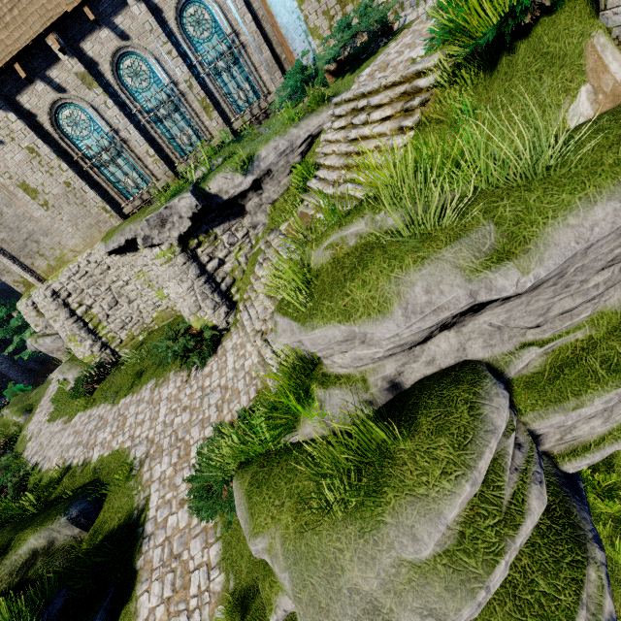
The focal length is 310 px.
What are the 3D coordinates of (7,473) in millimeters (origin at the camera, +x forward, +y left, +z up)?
(13922, 13596, -7331)

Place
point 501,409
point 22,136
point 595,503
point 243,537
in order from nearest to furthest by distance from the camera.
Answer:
point 501,409 < point 595,503 < point 243,537 < point 22,136

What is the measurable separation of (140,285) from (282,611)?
1388 cm

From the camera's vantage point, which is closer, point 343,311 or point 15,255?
point 343,311

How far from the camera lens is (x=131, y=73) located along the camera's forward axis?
11727mm

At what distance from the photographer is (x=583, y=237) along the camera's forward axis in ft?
8.95

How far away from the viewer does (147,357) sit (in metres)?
13.2

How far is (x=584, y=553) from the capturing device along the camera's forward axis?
2836mm

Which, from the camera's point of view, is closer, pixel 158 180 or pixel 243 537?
pixel 243 537

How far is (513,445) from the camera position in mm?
3152

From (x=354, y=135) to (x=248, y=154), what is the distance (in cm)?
383

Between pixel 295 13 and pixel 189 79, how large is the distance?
15.0ft

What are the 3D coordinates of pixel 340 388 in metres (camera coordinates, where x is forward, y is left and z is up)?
(3.92, -0.37, -0.99)

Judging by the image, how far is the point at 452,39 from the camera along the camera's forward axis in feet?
15.9

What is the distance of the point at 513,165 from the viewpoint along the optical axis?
339cm

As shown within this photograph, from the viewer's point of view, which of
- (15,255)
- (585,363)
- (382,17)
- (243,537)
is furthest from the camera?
(15,255)

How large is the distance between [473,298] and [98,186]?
15.4 meters

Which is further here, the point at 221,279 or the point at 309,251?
the point at 221,279

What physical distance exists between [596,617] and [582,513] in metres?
0.85

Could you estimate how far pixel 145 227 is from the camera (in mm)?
9398

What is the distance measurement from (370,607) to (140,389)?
11093 millimetres

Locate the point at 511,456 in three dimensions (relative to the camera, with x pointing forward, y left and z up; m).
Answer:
(3.08, -2.00, -1.45)

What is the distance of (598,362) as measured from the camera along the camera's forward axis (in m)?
3.37
